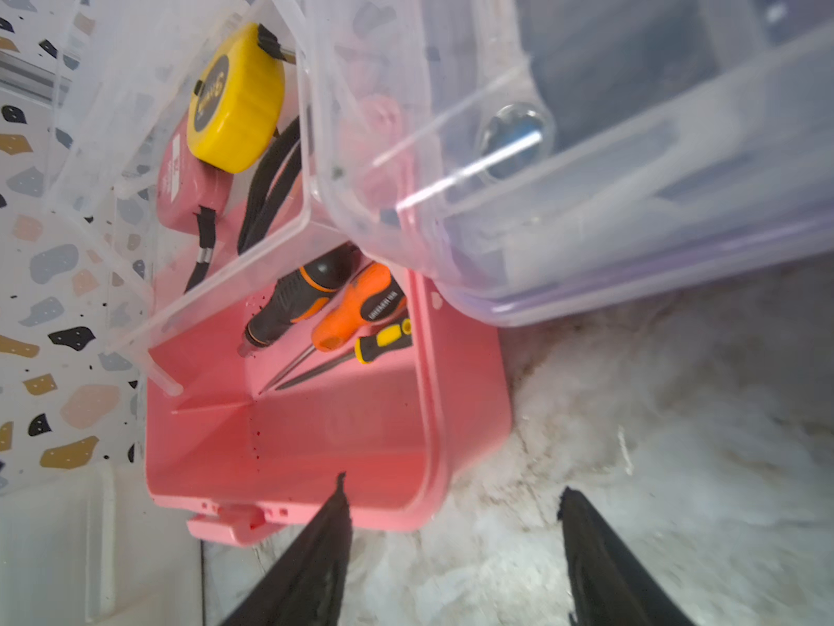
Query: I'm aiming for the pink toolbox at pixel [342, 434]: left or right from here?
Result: Left
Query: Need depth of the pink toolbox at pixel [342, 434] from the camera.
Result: 243 mm
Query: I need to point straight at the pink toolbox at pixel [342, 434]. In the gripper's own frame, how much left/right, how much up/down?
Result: Left 81 mm, then down 92 mm
